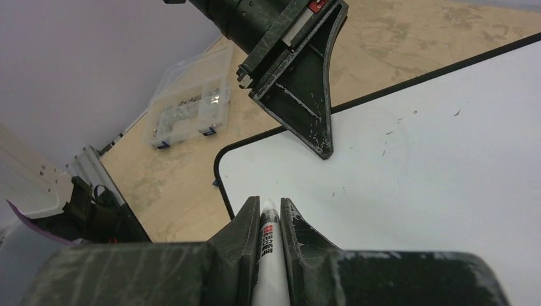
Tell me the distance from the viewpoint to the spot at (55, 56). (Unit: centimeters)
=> 58.2 cm
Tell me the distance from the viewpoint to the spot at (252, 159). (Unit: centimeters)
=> 26.8 cm
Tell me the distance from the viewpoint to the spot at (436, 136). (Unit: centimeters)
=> 22.0 cm
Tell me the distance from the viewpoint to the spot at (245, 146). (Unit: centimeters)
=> 27.2 cm
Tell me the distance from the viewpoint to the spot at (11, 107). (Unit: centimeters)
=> 57.4 cm
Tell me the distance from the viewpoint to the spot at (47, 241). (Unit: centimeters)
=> 59.2 cm
